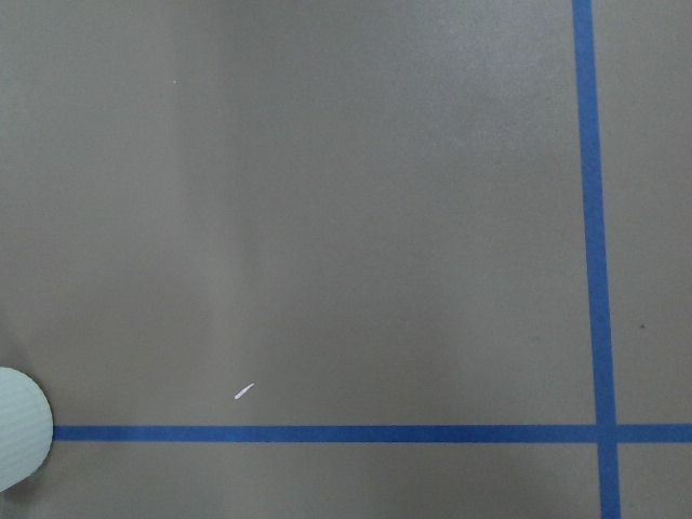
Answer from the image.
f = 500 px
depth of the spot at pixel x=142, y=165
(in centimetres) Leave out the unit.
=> 31.8
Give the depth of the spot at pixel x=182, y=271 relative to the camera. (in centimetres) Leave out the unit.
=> 31.3
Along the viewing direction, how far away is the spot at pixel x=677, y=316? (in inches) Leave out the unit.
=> 10.4
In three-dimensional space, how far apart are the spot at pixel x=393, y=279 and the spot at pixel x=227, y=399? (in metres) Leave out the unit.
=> 0.126
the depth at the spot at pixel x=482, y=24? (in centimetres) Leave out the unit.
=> 28.3
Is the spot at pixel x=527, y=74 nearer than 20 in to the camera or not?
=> Yep.
